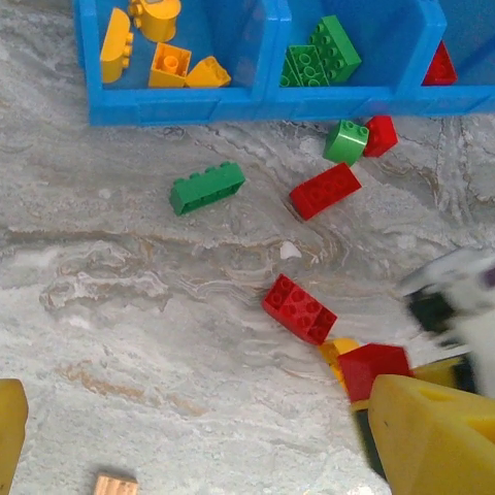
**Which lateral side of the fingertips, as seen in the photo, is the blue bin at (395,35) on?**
right

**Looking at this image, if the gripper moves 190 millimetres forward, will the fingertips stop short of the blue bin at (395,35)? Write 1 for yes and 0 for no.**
1

